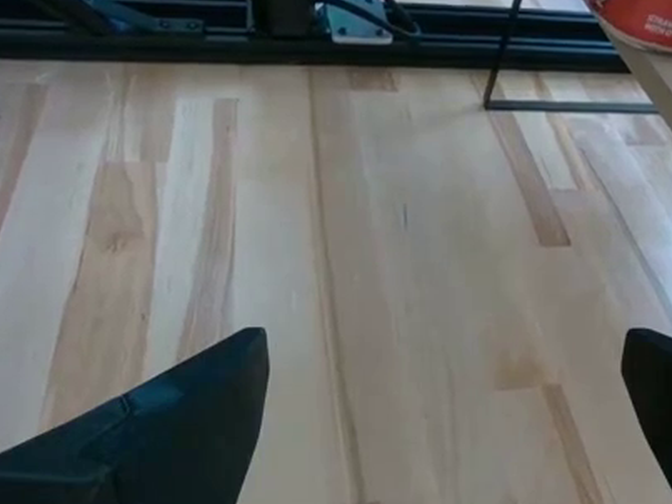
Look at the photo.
range the surface at (x=272, y=141) to the surface at (x=252, y=32) = 109 millimetres
range the surface at (x=512, y=249) to the surface at (x=664, y=276) = 105 millimetres
range the surface at (x=557, y=474) to the surface at (x=227, y=254) = 221 millimetres
estimated depth of the surface at (x=227, y=254) = 336 millimetres
more remote of the surface at (x=252, y=32) and the surface at (x=664, y=276) = The surface at (x=252, y=32)
the surface at (x=272, y=141)/the surface at (x=512, y=249) farther from lens = The surface at (x=272, y=141)
